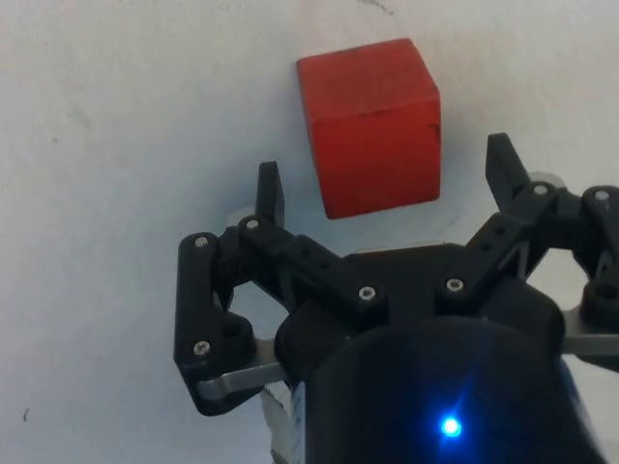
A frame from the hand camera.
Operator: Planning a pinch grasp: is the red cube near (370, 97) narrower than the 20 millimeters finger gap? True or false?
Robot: False
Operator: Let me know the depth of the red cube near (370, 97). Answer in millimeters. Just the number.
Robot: 219
